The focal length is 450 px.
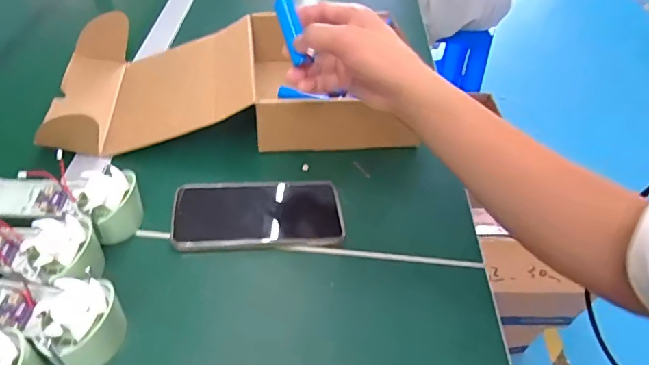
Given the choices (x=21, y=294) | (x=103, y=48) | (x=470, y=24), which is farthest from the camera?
(x=470, y=24)

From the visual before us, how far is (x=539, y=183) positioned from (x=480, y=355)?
0.537ft

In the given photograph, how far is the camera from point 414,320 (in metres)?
0.441

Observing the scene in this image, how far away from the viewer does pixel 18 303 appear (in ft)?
1.064

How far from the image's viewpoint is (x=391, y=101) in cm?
39.5

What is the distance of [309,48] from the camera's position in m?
0.393

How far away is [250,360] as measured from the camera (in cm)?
42.5

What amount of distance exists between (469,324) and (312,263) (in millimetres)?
155

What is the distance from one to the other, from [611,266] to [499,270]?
591 mm

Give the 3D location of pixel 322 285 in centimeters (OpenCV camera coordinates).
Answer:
(-0.4, 10.3, 45.2)

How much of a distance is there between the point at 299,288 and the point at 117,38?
431 millimetres

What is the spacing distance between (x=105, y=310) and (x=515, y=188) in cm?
33.9

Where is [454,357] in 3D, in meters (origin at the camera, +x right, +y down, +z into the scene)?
(0.118, 0.162, 0.428)

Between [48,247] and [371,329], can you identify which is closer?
[48,247]

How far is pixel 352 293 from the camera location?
450 millimetres

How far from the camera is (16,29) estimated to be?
1724mm

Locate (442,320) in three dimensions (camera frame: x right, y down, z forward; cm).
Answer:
(10.9, 13.1, 43.6)

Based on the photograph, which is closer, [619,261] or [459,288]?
[619,261]

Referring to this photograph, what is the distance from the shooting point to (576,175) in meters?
0.380

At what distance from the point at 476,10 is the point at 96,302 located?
4.501 ft

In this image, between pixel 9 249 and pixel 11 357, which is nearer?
pixel 11 357

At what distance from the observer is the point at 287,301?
44.7 cm

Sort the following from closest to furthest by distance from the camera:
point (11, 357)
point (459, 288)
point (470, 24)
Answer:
1. point (11, 357)
2. point (459, 288)
3. point (470, 24)
